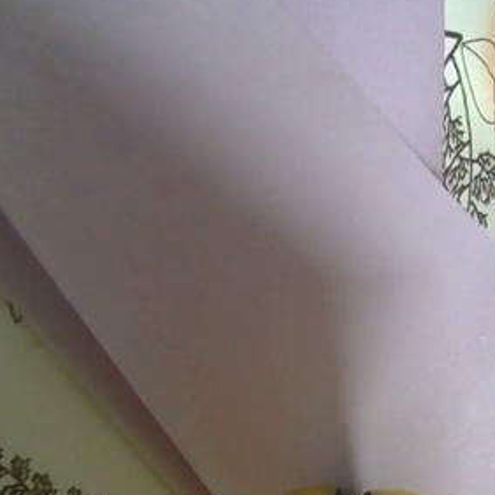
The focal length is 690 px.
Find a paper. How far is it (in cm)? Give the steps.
Position in the image: (271, 267)
Endpoints: (45, 269), (328, 56)
Size in pixels = sqrt((328 - 45)**2 + (269 - 56)**2) = 354 px
True size ~ 4.2 cm
Depth = focal length * true size / size in pixels = 690 * 4.2 / 354 = 8.2 cm
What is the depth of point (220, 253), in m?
0.08
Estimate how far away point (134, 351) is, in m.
0.08
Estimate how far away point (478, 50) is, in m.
0.11
